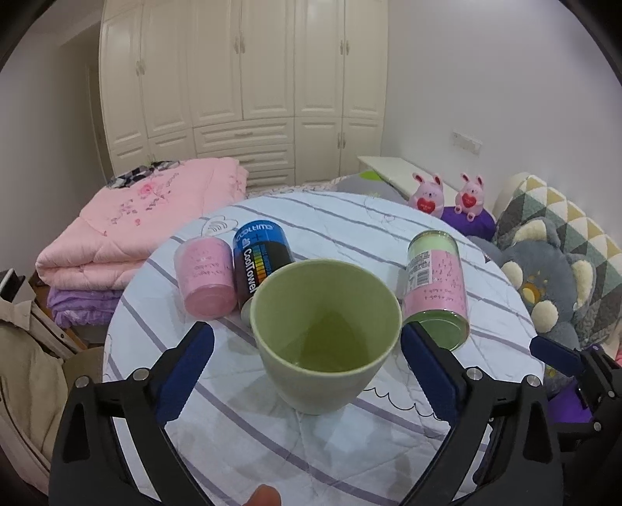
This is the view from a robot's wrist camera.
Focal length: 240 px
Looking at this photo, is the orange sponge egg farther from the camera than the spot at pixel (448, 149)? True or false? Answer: This photo doesn't show any orange sponge egg.
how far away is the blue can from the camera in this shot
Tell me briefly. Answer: Around 21.4 cm.
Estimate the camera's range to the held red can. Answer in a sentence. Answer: This photo doesn't show any held red can.
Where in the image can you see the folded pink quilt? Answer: (143, 222)
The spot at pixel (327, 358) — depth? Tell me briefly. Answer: Roughly 19.2 cm.
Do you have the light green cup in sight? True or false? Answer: true
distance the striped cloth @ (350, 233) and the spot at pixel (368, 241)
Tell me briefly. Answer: Just about 3.3 cm.
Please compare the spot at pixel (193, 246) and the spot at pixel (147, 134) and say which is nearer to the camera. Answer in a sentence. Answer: Pretty sure it's the spot at pixel (193, 246).
